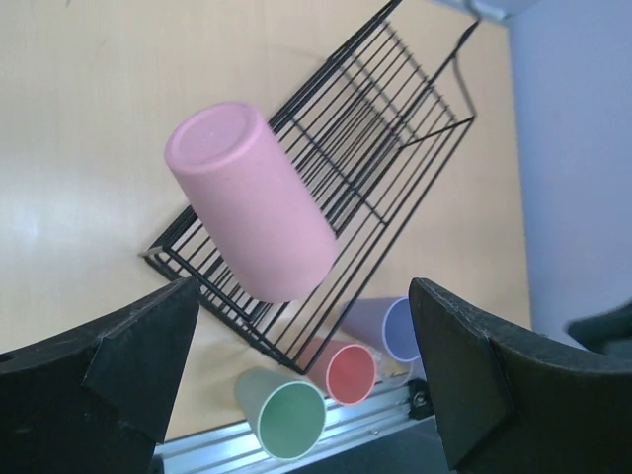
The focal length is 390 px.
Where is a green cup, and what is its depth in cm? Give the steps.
Pixel: (283, 409)
Endpoints: (262, 369), (308, 450)
Apparent span = sqrt((308 - 262)^2 + (450 - 369)^2) = 93 px
Actual span: about 11.3 cm
Distance = focal length * actual span / apparent span = 390 * 11.3 / 93 = 47.4 cm
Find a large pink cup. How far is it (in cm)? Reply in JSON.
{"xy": [247, 193], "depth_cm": 22.2}
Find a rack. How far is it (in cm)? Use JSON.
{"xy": [369, 133], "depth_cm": 66.3}
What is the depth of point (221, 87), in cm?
54.6
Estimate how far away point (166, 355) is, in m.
0.12
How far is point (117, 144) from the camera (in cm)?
47.7
